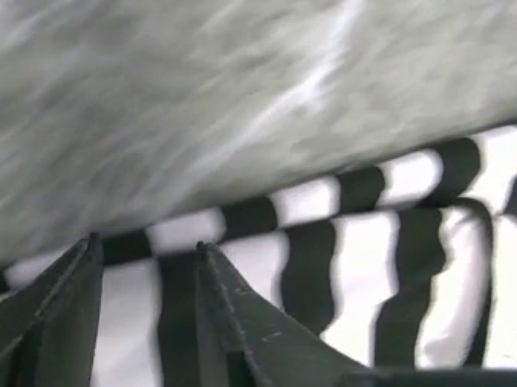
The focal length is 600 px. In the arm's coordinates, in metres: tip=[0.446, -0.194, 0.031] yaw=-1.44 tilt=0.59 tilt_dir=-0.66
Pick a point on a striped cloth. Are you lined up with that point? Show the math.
Striped cloth: pixel (494, 247)
Where the gripper would land: (124, 222)
Error right in the picture ≈ 0.121 m
Error up in the picture ≈ -0.026 m
Picture right, in the arm's axes = (cos(yaw), sin(yaw)) = (cos(-1.44), sin(-1.44)) = (0.130, -0.991)
Picture up, in the arm's axes = (-sin(yaw), cos(yaw)) = (0.991, 0.130)
Move = error right · picture right + error up · picture up = 0.121 · (0.130, -0.991) + (-0.026) · (0.991, 0.130) = (-0.010, -0.123) m
Goal = tip + move = (0.446, -0.194) + (-0.010, -0.123) = (0.436, -0.317) m
Distance to move = √((-0.010)² + (-0.123)²) = 0.123 m
Lined up (within 0.02 m)? 0.123 ≥ 0.02, so no
